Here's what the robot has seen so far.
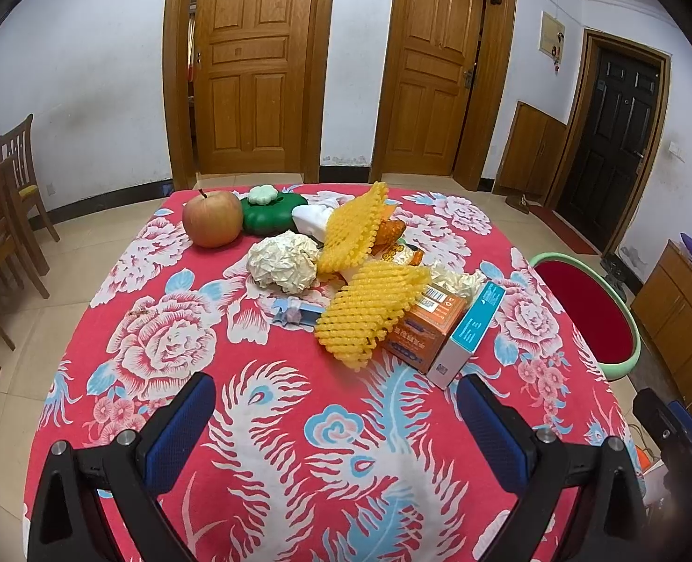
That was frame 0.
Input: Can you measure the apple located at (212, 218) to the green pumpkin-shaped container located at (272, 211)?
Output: roughly 3.1 inches
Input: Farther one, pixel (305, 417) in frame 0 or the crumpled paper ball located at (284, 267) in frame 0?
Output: the crumpled paper ball located at (284, 267) in frame 0
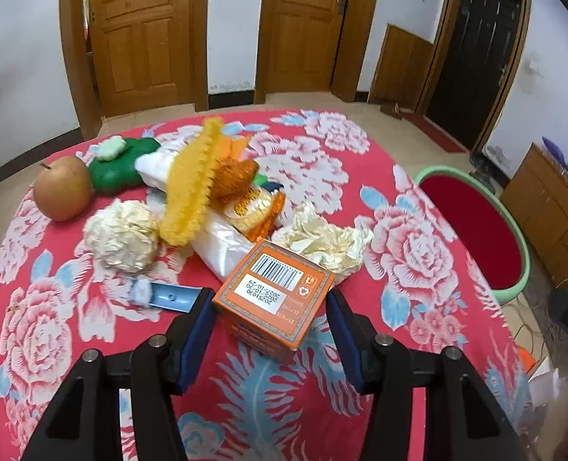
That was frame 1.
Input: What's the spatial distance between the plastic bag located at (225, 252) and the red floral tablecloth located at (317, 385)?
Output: roughly 4.2 inches
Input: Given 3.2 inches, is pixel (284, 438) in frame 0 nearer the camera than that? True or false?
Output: false
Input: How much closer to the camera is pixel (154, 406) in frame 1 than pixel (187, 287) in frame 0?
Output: 8.2 inches
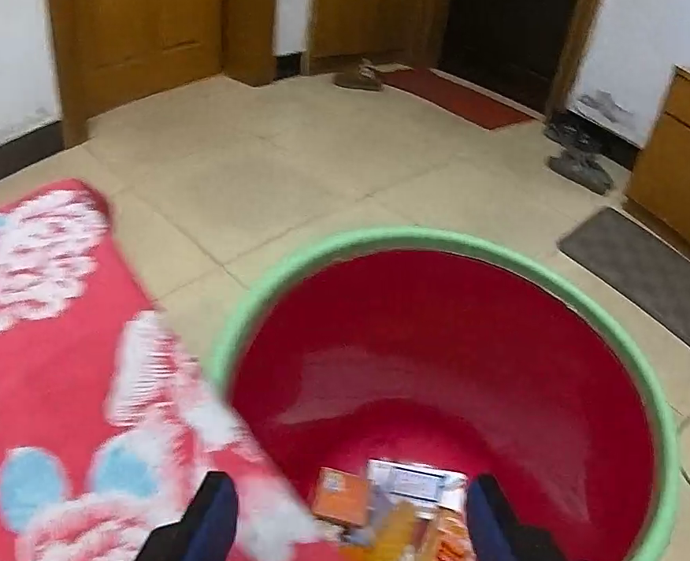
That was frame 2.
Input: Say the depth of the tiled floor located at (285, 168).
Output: roughly 58.7 inches
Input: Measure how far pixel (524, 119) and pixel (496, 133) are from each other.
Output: roughly 13.9 inches
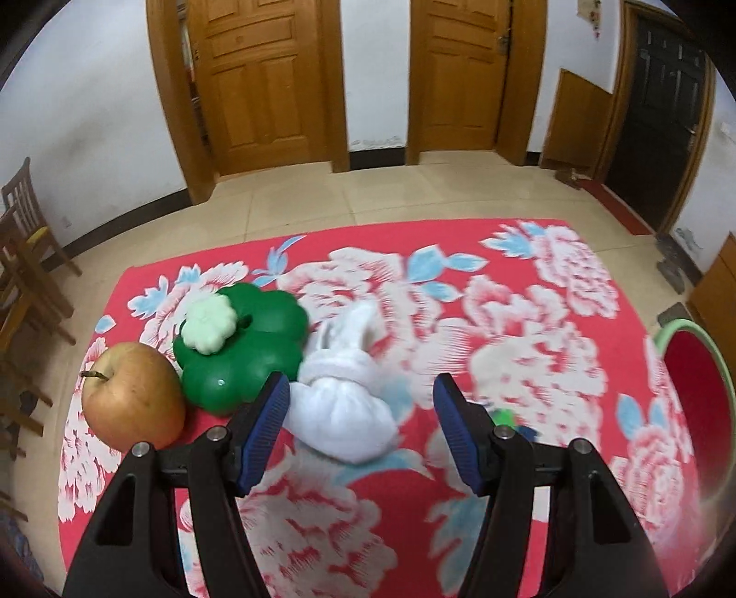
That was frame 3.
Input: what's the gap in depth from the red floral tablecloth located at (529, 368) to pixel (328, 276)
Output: roughly 2.3 inches
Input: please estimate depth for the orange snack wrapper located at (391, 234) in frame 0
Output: roughly 10.5 inches
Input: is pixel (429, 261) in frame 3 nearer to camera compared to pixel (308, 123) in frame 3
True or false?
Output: true
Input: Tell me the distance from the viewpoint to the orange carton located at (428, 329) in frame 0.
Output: roughly 7.2 inches
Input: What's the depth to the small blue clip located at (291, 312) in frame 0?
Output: roughly 8.8 inches
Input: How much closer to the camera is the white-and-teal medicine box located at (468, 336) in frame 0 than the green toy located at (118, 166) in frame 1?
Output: 1.3 inches
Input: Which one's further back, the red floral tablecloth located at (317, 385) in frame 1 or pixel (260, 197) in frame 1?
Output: pixel (260, 197) in frame 1
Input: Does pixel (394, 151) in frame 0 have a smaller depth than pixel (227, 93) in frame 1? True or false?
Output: false
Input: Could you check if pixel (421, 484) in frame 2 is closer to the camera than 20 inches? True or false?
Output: true
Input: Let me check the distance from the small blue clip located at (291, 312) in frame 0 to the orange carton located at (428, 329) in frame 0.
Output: roughly 4.2 inches
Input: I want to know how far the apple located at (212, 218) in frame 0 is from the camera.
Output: roughly 10.7 inches
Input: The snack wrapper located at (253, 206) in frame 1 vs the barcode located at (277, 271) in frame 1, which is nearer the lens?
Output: the barcode
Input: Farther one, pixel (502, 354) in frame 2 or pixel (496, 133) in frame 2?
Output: pixel (496, 133) in frame 2
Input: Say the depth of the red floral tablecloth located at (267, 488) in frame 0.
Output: roughly 5.2 inches
